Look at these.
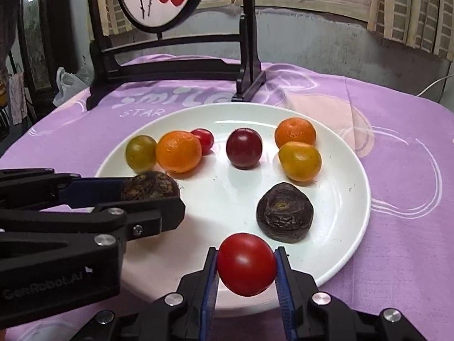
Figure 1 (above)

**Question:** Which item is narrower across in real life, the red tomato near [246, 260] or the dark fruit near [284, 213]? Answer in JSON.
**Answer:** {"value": "red tomato"}

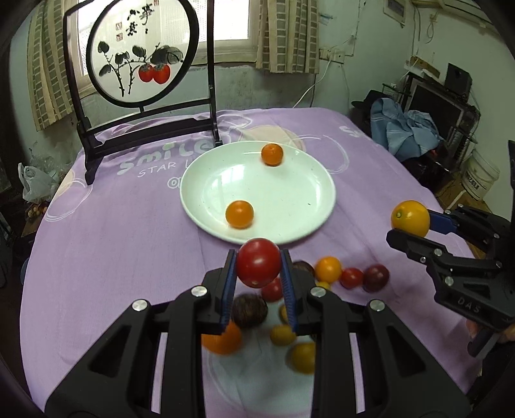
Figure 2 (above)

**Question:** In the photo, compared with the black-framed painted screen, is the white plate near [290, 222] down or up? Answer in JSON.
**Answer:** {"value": "down"}

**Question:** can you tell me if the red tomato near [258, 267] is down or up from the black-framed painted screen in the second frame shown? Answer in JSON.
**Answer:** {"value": "down"}

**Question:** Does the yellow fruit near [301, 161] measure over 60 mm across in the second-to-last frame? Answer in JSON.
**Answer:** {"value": false}

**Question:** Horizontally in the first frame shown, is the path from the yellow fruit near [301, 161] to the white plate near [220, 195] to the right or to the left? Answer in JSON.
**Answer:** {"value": "left"}

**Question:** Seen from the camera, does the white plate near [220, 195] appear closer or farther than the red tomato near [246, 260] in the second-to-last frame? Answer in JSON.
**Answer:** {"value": "farther"}

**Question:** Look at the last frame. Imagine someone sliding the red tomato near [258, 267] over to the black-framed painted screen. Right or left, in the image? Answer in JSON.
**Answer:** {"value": "left"}

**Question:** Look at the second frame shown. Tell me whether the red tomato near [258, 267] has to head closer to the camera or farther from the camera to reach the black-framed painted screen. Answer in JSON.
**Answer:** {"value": "farther"}

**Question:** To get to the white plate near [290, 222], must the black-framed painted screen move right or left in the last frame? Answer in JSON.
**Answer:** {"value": "right"}

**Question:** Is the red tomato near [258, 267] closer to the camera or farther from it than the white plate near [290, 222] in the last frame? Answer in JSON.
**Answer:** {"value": "closer"}

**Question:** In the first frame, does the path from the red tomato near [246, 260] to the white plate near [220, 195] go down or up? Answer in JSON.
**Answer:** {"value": "up"}

